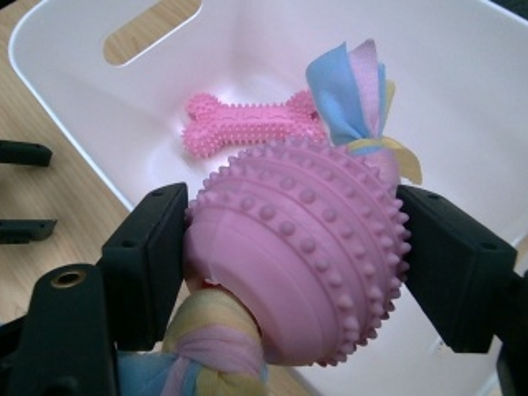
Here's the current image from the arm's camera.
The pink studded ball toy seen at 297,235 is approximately 5.4cm in width.
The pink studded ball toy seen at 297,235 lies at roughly 7.6cm from the camera.
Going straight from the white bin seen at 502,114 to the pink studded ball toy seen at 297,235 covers 18.5cm.
